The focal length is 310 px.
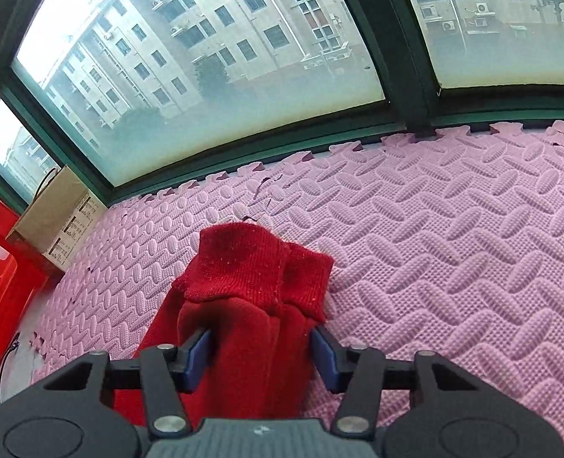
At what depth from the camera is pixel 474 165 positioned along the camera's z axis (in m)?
0.201

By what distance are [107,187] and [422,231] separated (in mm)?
602

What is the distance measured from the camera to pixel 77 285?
1.272ft

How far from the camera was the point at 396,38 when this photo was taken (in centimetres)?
21.6

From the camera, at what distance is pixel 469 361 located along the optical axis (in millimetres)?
120

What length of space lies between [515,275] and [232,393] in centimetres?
15.5

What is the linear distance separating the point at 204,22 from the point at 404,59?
0.220 m

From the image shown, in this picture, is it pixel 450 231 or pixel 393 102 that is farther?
pixel 393 102

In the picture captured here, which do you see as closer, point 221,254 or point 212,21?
point 221,254

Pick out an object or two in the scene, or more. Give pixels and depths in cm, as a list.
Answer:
- cardboard box (56, 215): 46.8 cm
- ribbed cuffs (253, 265): 13.8 cm
- red plastic stool (1, 311): 44.3 cm

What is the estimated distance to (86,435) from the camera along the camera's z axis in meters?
0.042

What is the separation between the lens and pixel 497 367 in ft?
0.359

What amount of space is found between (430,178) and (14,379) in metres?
0.631

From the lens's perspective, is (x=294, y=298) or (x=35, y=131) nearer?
(x=294, y=298)

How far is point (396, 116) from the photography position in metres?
0.283

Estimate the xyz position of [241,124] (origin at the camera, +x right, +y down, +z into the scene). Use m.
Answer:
(-0.051, -0.138, 0.391)

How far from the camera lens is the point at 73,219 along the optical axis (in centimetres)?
49.8

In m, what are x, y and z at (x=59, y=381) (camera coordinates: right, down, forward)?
(-0.058, 0.039, 0.059)
